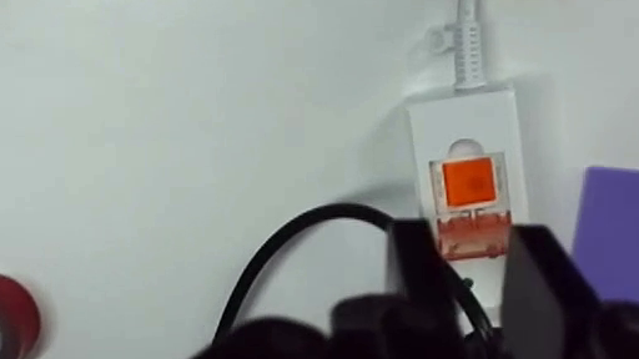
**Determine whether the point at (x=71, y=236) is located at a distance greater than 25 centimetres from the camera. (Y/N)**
Y.

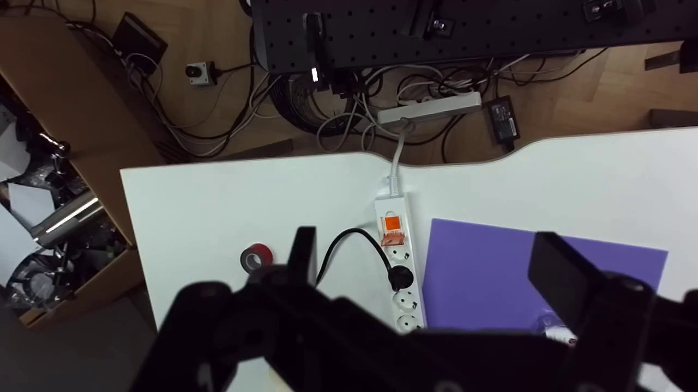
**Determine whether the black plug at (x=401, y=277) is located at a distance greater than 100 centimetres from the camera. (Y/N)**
N.

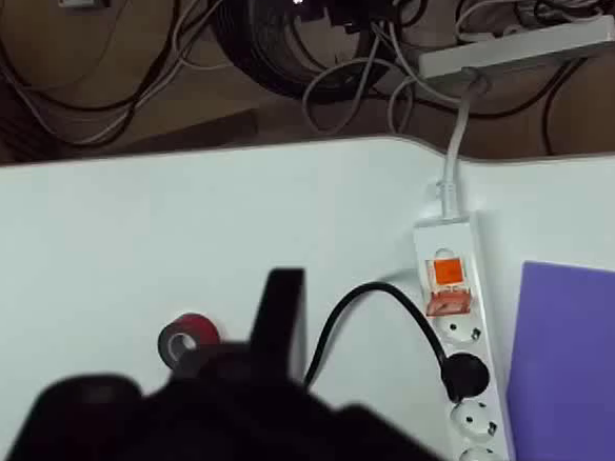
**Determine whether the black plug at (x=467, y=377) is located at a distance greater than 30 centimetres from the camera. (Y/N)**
Y.

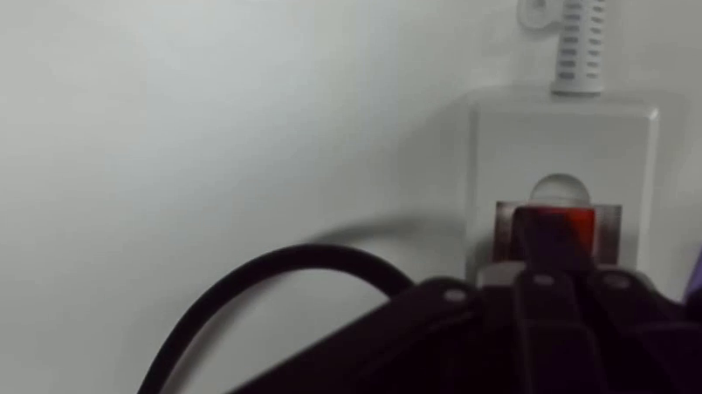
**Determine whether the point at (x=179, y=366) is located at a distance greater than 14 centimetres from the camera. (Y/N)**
Y.

